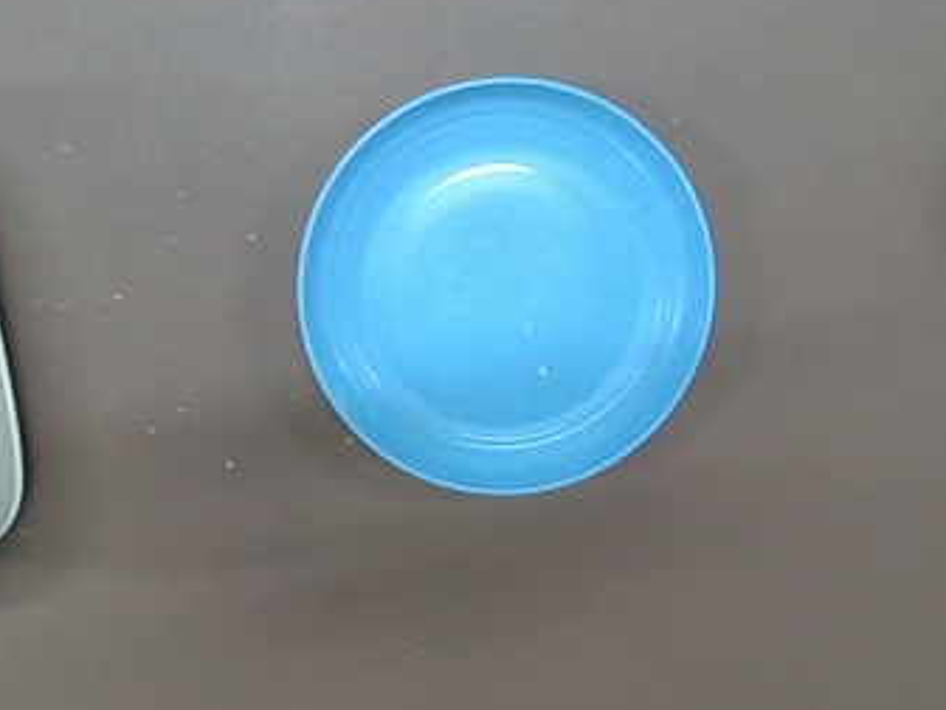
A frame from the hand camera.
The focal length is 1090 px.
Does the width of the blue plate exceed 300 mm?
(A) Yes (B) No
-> (B)
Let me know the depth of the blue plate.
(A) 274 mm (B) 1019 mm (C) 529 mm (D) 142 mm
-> (C)
